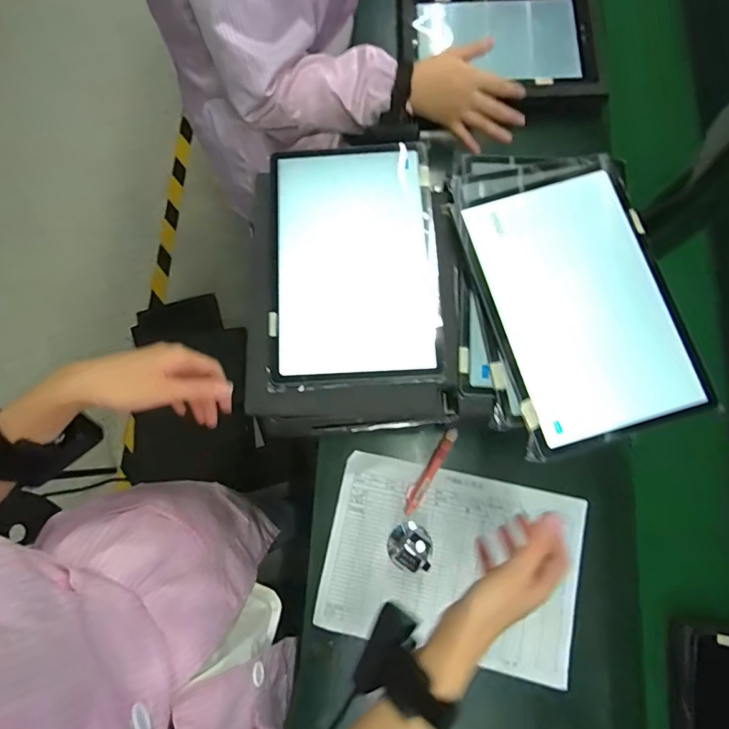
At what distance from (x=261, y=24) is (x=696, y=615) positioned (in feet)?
2.824

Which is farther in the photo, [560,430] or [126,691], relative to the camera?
[560,430]

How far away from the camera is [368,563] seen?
0.564 metres

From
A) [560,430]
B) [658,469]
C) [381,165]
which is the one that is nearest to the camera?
[560,430]

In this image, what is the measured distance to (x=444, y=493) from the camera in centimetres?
58.6

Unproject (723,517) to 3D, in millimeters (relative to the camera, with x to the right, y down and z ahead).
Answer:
(463, 198, 613)

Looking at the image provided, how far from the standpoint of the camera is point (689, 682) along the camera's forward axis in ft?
1.713

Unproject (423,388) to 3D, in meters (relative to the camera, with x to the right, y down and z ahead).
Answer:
(0.057, 0.023, 0.453)

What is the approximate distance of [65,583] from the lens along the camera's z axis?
240mm

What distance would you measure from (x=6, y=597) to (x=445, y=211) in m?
0.438

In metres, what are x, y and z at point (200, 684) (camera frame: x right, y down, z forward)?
(-0.125, 0.245, 0.352)

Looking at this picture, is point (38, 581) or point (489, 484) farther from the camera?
point (489, 484)

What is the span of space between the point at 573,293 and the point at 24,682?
0.478 metres

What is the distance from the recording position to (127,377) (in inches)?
14.77

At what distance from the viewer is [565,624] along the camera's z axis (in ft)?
1.804

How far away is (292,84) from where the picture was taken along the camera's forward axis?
0.625m

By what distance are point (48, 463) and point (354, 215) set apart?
365mm

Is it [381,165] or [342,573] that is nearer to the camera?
[381,165]

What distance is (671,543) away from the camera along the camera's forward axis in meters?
0.592

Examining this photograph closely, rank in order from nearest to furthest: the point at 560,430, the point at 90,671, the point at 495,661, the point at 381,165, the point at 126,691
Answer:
the point at 90,671 < the point at 126,691 < the point at 560,430 < the point at 381,165 < the point at 495,661

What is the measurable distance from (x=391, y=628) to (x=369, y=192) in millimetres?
418

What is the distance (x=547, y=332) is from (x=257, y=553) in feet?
1.390

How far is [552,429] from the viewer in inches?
16.45
